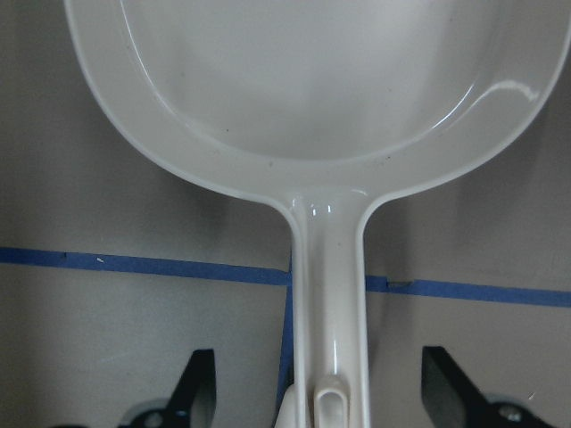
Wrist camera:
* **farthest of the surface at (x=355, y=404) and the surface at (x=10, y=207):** The surface at (x=10, y=207)
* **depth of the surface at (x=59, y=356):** 25.8 centimeters
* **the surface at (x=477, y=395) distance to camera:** 11.5 centimeters
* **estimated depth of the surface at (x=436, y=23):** 21.6 centimeters
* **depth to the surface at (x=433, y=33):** 21.7 centimeters
